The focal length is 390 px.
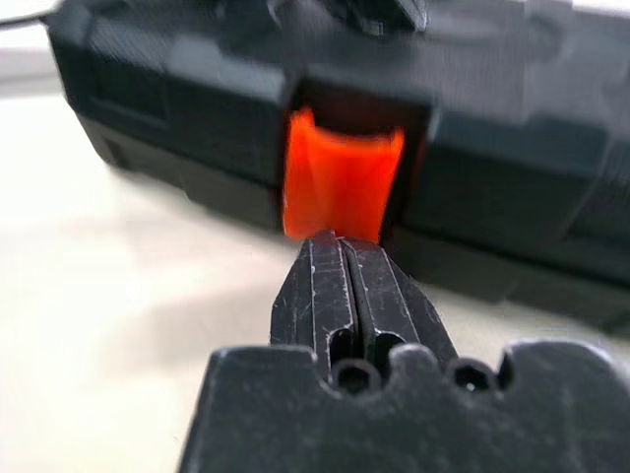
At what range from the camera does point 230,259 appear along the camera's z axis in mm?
132

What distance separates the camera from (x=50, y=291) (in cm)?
12.0

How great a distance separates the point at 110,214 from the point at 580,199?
0.480ft

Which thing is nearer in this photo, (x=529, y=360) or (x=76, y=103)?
(x=529, y=360)

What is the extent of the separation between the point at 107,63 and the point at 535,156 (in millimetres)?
117

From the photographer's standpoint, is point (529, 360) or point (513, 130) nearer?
point (529, 360)

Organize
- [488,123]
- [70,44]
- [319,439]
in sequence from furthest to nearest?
1. [70,44]
2. [488,123]
3. [319,439]

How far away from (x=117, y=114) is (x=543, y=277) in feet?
0.44

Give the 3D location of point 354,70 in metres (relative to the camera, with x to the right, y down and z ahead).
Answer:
(0.010, -0.038, 0.090)

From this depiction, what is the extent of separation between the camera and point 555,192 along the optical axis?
0.274ft

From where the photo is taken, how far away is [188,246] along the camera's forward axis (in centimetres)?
13.5

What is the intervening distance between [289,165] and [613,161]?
0.228 feet

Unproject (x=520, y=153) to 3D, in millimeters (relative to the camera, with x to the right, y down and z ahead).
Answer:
(44, -17, 80)

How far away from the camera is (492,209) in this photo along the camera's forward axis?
8.9cm

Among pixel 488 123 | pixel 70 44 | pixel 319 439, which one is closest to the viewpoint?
pixel 319 439

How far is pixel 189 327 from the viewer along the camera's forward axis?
0.378 feet

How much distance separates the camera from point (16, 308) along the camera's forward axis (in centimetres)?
11.5

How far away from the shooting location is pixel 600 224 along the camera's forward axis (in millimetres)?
86

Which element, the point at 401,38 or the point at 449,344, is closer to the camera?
the point at 449,344

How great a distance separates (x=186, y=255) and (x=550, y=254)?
0.11 metres

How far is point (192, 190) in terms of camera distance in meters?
0.14

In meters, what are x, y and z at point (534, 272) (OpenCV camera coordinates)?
(0.058, 0.010, 0.100)
